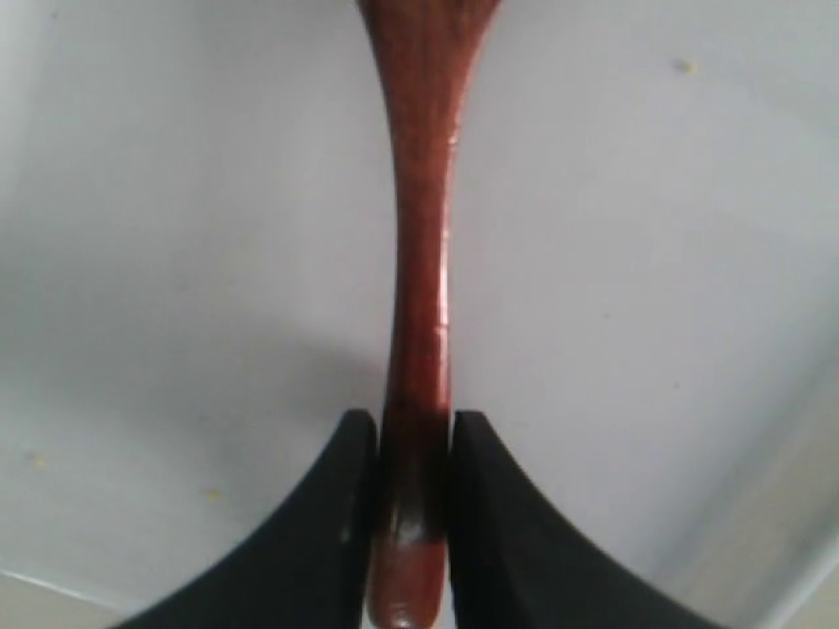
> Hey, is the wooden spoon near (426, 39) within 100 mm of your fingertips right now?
Yes
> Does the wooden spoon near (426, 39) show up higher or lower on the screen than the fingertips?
Higher
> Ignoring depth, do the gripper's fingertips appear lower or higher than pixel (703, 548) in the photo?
Higher
